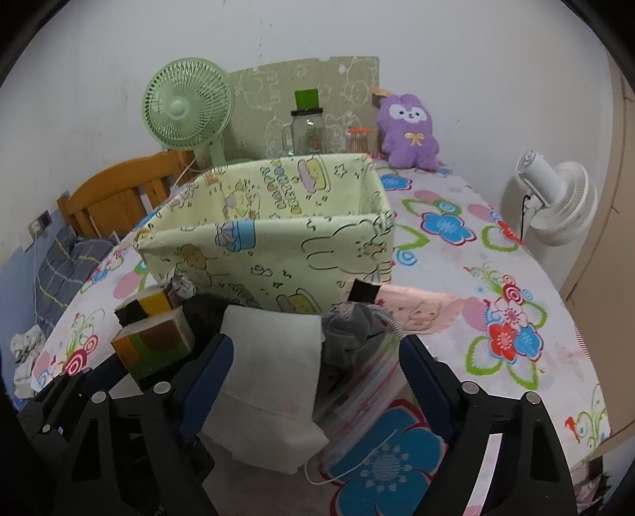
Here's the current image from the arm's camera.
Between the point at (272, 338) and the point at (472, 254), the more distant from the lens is the point at (472, 254).
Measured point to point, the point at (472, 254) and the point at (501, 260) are 4 centimetres apart.
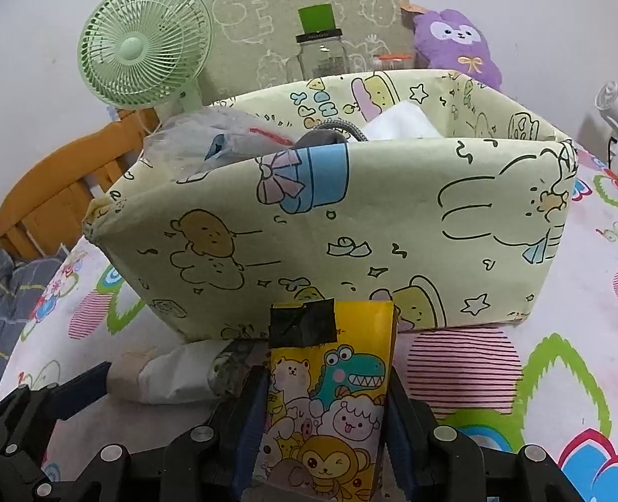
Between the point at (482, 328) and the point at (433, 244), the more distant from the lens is the point at (482, 328).
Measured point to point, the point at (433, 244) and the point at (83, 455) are 22 centimetres apart.
